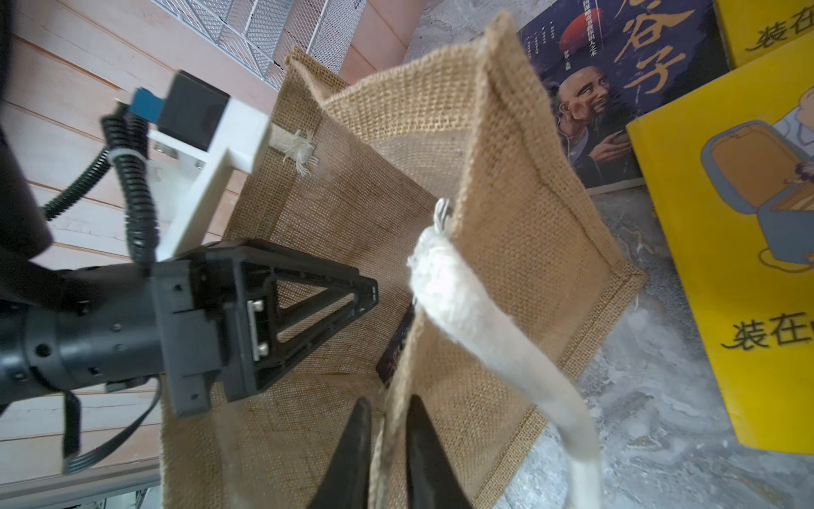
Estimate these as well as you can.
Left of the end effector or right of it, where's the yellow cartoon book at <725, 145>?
right
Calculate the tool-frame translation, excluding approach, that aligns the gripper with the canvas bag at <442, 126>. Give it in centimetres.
right by 1.5 centimetres, up by 8.0 centimetres
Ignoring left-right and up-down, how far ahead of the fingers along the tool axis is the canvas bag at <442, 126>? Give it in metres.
0.036 metres
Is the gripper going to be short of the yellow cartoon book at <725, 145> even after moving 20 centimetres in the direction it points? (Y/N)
N
